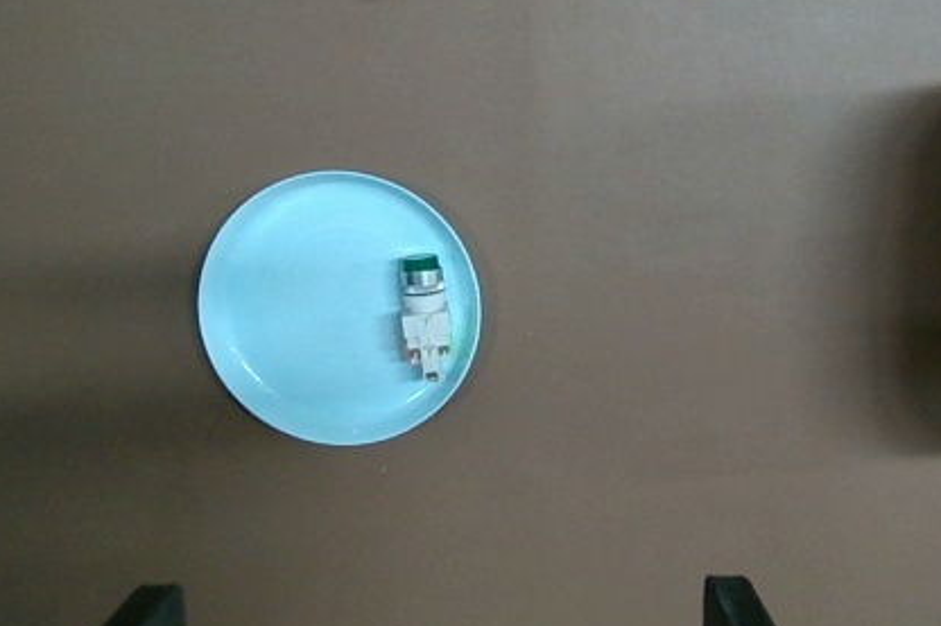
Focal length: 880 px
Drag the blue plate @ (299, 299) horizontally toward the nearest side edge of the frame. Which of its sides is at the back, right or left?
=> right
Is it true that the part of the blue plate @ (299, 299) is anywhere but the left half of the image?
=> no
